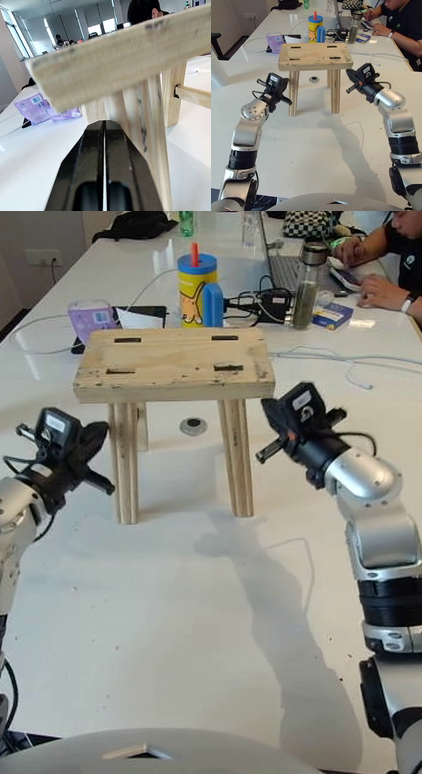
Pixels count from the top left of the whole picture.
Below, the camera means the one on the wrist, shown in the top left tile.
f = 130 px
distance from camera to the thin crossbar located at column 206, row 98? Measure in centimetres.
18.7 centimetres or so.
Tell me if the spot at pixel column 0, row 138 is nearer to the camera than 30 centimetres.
No
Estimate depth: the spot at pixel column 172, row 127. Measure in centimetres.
Looks like 31.6 centimetres.
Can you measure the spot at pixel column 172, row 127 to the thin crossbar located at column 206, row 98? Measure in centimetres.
Roughly 14.4 centimetres.
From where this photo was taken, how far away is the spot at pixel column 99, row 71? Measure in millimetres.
Roughly 71 millimetres.
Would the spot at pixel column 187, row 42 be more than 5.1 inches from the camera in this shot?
No
